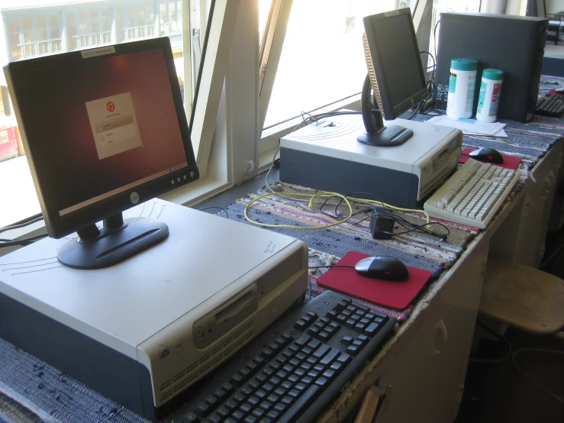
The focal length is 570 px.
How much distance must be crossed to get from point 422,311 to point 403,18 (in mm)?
972

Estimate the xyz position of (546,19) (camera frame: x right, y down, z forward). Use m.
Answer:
(1.04, -0.75, 2.26)

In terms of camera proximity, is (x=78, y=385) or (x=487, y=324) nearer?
(x=78, y=385)

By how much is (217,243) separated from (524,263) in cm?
158

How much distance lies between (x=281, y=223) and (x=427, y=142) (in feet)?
1.66

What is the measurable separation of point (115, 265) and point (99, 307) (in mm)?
130

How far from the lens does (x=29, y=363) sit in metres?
0.99

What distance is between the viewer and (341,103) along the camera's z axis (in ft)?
8.34

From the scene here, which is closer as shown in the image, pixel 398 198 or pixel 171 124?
pixel 171 124

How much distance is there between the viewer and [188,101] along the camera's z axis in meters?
1.73

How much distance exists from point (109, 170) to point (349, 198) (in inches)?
30.9

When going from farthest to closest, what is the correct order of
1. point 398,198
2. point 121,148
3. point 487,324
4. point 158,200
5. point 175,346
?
point 487,324, point 398,198, point 158,200, point 121,148, point 175,346

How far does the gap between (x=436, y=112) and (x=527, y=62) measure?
401 millimetres

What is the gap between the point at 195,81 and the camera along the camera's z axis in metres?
1.71

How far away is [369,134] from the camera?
65.4 inches

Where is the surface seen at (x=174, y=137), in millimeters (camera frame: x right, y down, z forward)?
(-214, -146, 1140)

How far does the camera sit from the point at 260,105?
195 cm

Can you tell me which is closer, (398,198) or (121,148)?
(121,148)

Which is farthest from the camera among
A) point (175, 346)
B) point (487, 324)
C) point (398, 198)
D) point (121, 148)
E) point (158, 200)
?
point (487, 324)

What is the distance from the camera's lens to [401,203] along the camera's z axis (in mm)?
1580

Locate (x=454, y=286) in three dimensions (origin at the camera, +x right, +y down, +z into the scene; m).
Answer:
(0.41, 0.18, 1.38)

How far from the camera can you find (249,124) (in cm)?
181

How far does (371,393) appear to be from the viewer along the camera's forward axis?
101 centimetres
